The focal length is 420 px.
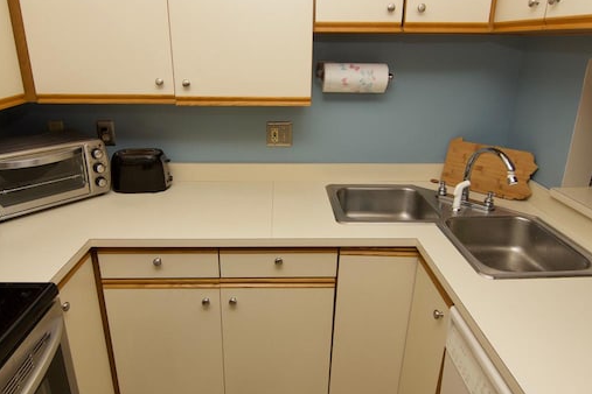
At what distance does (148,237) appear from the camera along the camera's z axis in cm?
141

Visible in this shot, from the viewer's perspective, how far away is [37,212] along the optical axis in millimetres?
1564

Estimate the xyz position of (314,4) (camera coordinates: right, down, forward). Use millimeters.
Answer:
(66, -686, 1442)

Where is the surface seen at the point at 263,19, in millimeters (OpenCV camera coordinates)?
(-115, -628, 1433)

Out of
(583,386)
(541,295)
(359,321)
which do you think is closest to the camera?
(583,386)

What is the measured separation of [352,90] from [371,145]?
33 centimetres

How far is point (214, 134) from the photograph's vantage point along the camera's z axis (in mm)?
1902

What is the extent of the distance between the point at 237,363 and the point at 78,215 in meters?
0.84

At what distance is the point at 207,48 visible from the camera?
1467 millimetres

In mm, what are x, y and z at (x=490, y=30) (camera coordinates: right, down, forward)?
(707, -604, 1480)

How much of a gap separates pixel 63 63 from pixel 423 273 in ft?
4.79

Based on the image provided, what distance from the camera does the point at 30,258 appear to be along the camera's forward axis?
126cm

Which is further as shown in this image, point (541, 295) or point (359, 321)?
point (359, 321)

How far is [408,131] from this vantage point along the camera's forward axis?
1.92 metres

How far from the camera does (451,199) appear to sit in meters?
1.75

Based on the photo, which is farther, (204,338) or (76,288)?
(204,338)

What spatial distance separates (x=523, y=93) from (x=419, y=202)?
2.18 feet

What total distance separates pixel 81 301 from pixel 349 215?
3.71 feet

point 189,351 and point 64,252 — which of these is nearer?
point 64,252

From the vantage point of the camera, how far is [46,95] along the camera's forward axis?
59.0 inches

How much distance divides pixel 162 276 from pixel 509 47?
5.70 feet

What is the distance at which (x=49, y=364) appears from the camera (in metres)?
1.09

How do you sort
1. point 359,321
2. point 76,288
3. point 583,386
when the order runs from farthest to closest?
point 359,321 → point 76,288 → point 583,386
